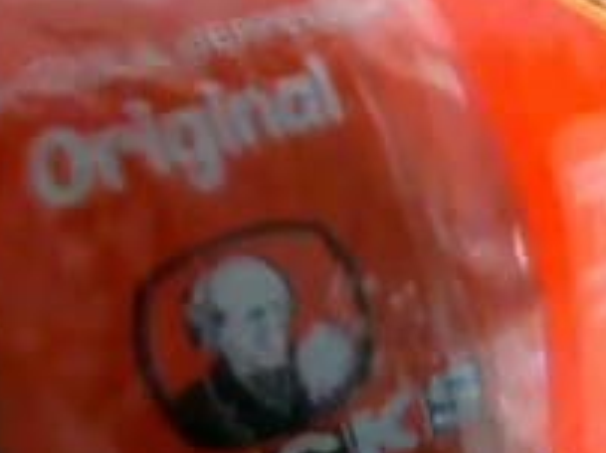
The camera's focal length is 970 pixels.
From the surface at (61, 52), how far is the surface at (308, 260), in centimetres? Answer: approximately 2.7 centimeters
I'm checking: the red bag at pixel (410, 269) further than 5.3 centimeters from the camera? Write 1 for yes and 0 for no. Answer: 1
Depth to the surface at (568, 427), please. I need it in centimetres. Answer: approximately 9.0 centimeters
